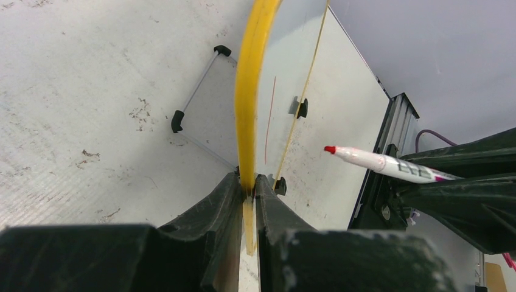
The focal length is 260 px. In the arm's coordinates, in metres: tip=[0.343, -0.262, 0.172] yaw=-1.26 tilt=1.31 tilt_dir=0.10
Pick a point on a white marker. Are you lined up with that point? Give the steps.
White marker: pixel (384, 164)
Where the gripper would land if lowered vertically: (158, 208)
Offset right in the image ~ 0.043 m
Offset up in the image ~ 0.003 m
Image right, in the arm's axes = (cos(yaw), sin(yaw)) = (cos(-1.26), sin(-1.26)) = (0.306, -0.952)
Image up, in the arm's axes = (-sin(yaw), cos(yaw)) = (0.952, 0.306)
Move = offset right * image right + offset up * image up = 0.043 * (0.306, -0.952) + 0.003 * (0.952, 0.306) = (0.016, -0.040) m
New position = tip + move = (0.343, -0.262) + (0.016, -0.040) = (0.359, -0.302) m
Distance to move = sqrt(0.016**2 + (-0.040)**2) = 0.043 m
Lined up (within 0.02 m)? 0.043 >= 0.02, so no
